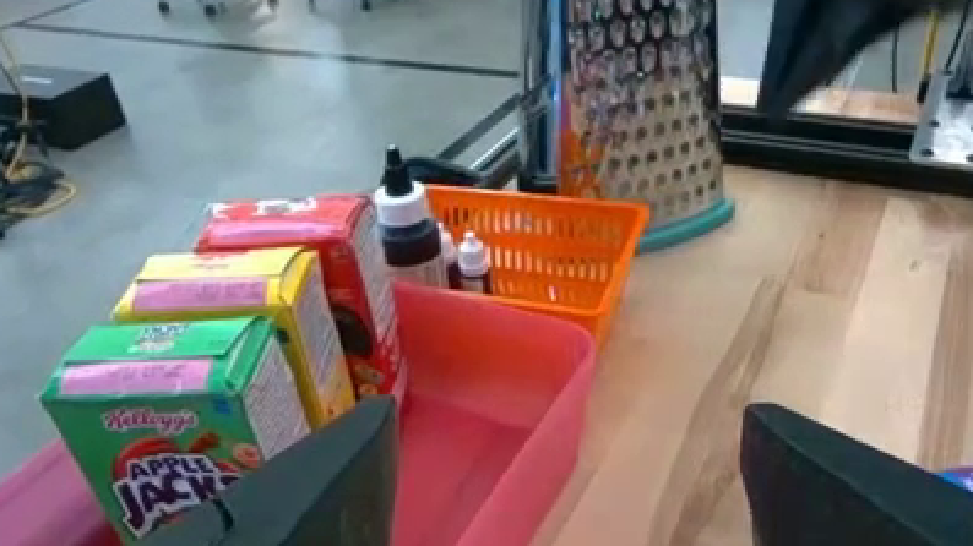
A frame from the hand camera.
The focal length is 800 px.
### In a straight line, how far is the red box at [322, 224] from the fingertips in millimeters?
256 mm

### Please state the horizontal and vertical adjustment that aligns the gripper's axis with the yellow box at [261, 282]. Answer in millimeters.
103 mm left and 45 mm down

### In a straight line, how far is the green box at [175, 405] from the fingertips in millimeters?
200 mm

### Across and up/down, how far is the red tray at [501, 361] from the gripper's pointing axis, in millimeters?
10 mm left and 111 mm down

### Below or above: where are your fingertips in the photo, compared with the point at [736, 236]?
below

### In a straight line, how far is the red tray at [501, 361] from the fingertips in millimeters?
287 mm

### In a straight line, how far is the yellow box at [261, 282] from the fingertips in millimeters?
223 mm

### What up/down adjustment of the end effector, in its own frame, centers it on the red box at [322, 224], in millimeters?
34 mm down

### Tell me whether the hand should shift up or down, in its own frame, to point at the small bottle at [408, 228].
down

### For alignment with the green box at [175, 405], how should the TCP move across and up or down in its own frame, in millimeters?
120 mm left and 72 mm down

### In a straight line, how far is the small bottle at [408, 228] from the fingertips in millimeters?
322 mm

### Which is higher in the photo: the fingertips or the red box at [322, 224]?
the red box at [322, 224]

